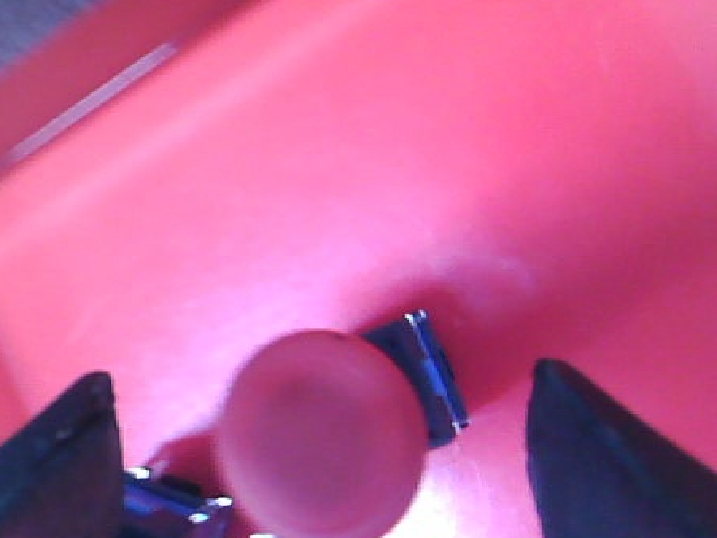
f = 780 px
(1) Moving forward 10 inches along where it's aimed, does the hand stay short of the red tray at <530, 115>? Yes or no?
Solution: no
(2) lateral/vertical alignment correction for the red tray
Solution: right 2.0 inches and up 0.9 inches
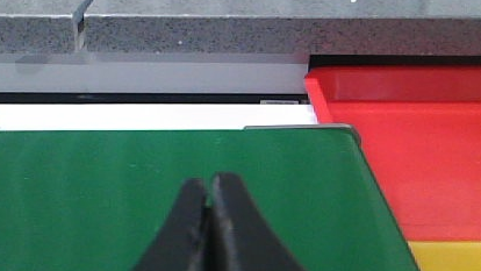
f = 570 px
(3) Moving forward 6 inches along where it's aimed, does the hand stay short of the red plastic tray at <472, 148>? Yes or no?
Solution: yes
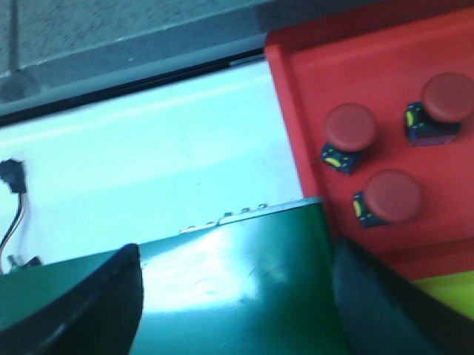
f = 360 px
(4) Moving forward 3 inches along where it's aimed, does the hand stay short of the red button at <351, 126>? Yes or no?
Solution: yes
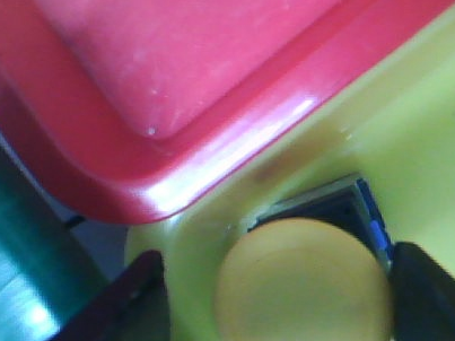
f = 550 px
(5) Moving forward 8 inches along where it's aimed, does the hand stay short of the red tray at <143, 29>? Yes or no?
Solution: no
